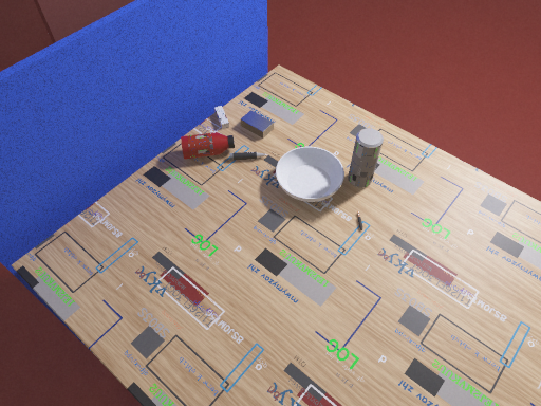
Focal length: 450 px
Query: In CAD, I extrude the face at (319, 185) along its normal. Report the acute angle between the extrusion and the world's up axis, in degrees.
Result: roughly 0°
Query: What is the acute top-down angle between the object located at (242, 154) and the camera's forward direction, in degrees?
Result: roughly 87°
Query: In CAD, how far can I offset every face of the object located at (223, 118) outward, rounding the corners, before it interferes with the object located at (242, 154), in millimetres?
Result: roughly 92 mm
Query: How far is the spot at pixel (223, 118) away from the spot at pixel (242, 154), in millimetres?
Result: roughly 127 mm
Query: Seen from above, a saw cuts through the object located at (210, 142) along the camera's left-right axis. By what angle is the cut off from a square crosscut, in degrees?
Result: roughly 81°
